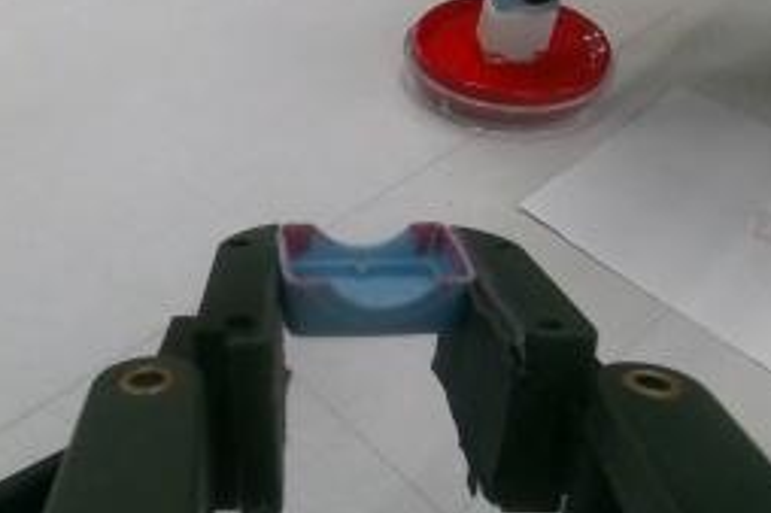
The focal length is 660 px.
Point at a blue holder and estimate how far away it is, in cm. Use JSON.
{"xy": [356, 302], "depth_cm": 10.2}
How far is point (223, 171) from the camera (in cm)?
22.7
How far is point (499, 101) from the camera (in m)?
0.233
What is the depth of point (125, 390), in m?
0.076
